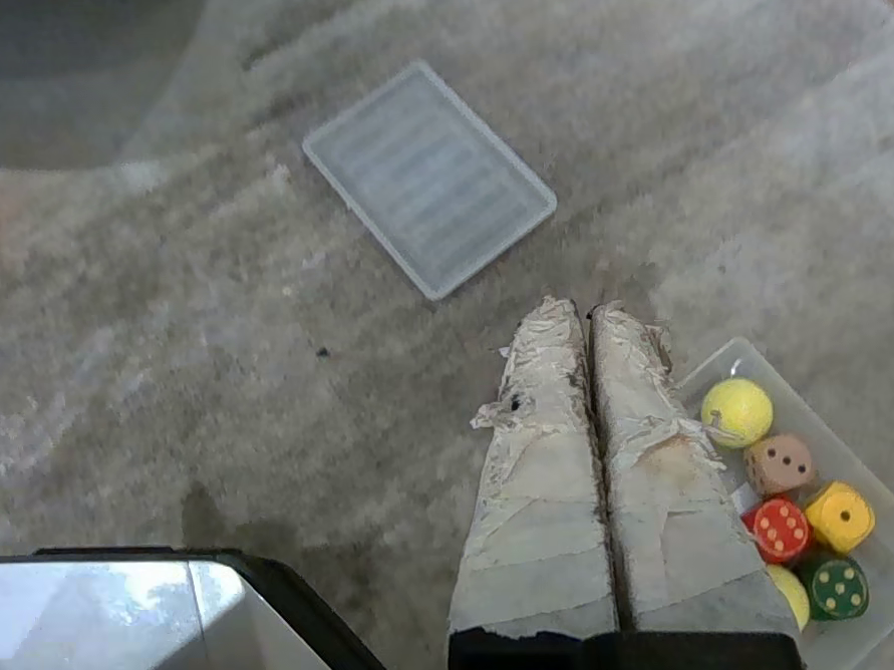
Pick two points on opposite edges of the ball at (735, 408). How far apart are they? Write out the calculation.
Physical size ≈ 6.3 cm
Endpoints: (720, 382), (754, 442)
Apparent size = √((754 - 720)² + (442 - 382)²) = 69 px
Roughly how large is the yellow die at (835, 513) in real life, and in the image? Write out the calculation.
Physical size ≈ 5.3 cm
Endpoints: (817, 495), (862, 540)
Apparent size = √((862 - 817)² + (540 - 495)²) = 64 px
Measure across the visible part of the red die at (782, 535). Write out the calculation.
Physical size ≈ 5.4 cm
Endpoints: (765, 501), (794, 558)
Apparent size = √((794 - 765)² + (558 - 501)²) = 64 px
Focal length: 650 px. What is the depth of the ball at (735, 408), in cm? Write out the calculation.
Depth = focal length × physical size / apparent size = 650 × 6.3 / 69 = 59.3 cm
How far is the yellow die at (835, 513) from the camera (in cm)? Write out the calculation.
Depth = focal length × physical size / apparent size = 650 × 5.3 / 64 = 53.8 cm
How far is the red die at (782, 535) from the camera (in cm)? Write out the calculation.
Depth = focal length × physical size / apparent size = 650 × 5.4 / 64 = 54.8 cm
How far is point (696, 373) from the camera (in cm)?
64.3
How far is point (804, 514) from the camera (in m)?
0.578
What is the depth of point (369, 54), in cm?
81.5
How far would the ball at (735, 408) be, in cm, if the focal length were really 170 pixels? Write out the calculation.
Depth = focal length × physical size / apparent size = 170 × 6.3 / 69 = 15.5 cm
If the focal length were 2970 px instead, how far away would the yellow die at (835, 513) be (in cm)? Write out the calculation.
Depth = focal length × physical size / apparent size = 2970 × 5.3 / 64 = 246.0 cm
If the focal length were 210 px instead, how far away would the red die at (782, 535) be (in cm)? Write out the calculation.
Depth = focal length × physical size / apparent size = 210 × 5.4 / 64 = 17.7 cm
